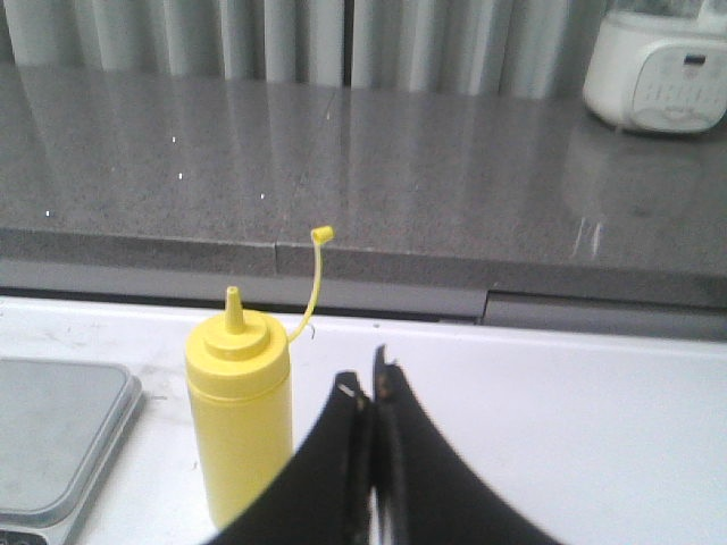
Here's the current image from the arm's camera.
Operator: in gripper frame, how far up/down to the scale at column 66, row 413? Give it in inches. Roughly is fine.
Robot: 8 in down
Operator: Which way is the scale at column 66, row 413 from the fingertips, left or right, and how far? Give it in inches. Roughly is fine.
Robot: 9 in to the left
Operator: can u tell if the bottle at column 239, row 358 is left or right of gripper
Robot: left
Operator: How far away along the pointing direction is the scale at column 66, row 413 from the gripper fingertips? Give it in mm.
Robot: approximately 267 mm
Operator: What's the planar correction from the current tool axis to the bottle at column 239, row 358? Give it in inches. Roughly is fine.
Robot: 3 in to the left; 4 in down
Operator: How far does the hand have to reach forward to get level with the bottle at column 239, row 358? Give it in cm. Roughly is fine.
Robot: approximately 18 cm
